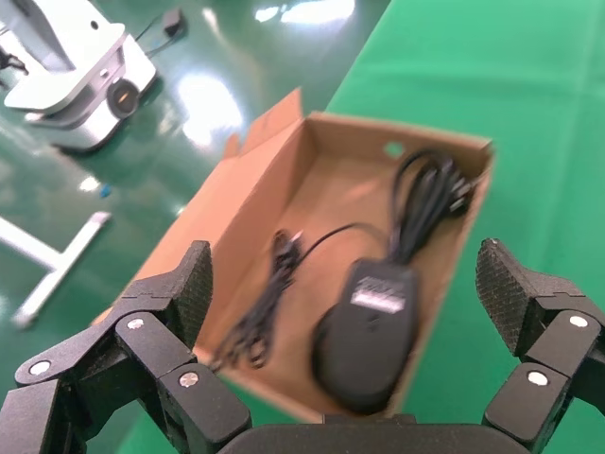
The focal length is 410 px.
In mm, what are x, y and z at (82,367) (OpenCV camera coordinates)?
(-51, 33, 98)

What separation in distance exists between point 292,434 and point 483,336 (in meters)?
0.266

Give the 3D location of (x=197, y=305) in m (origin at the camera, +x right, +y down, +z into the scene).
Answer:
(-0.036, 0.027, 0.140)

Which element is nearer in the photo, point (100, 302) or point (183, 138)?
point (100, 302)

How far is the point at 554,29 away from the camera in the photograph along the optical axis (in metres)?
0.430

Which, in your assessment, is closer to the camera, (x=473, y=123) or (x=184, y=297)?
(x=184, y=297)

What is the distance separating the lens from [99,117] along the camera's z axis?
209.2 centimetres

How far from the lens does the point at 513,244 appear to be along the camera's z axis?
12.81 inches

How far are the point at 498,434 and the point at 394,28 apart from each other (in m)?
0.551

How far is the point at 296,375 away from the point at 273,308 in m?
0.056

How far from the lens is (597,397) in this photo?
0.328 feet

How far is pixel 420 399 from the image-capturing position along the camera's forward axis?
29.1 cm

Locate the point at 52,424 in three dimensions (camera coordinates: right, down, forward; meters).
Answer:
(-0.049, 0.039, 0.081)

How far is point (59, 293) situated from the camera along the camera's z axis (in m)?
1.671

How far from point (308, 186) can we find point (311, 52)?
176.1cm

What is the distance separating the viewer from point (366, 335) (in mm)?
272

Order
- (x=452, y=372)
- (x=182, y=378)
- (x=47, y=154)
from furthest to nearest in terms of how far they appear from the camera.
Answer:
(x=47, y=154)
(x=452, y=372)
(x=182, y=378)

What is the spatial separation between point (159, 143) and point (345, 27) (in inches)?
41.86

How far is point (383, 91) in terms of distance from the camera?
47.4 centimetres

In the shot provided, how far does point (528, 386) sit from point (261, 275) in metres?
0.314

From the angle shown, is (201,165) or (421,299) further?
(201,165)

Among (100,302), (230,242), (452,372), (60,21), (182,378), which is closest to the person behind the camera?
(182,378)

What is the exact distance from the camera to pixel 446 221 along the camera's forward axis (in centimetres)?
34.9
